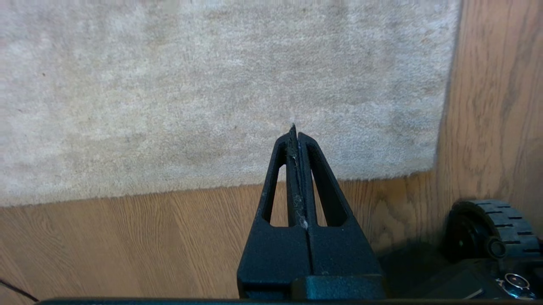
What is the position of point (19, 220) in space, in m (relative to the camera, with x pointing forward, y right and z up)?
(0.579, -0.531, -0.132)

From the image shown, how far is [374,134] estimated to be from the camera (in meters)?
0.45

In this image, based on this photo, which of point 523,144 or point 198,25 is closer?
point 198,25

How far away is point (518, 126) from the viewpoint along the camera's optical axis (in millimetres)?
455

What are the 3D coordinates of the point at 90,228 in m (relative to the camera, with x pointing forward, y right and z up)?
(0.585, -0.385, -0.152)

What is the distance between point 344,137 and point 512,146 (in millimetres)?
296

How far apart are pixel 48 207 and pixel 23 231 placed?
0.10m

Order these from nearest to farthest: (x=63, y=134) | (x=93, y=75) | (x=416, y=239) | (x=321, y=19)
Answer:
1. (x=321, y=19)
2. (x=93, y=75)
3. (x=63, y=134)
4. (x=416, y=239)

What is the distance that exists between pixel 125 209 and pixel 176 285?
0.717 ft

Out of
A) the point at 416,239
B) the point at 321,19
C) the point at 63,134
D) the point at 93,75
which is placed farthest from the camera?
the point at 416,239

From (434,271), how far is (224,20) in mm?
479

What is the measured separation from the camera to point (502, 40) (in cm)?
40.6

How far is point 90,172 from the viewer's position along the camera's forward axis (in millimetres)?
517

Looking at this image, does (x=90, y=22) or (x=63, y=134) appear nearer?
(x=90, y=22)

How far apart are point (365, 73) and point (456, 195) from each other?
0.979 ft

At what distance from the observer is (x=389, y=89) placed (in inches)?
16.86

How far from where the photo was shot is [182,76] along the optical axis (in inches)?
17.14

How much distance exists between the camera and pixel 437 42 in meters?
0.40

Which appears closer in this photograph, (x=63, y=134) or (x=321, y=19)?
(x=321, y=19)

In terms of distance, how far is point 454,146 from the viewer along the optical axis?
18.70 inches

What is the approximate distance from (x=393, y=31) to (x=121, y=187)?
1.769 feet

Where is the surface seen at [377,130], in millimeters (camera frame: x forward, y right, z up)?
(451, 176, 46)

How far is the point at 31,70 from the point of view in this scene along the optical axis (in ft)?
1.45
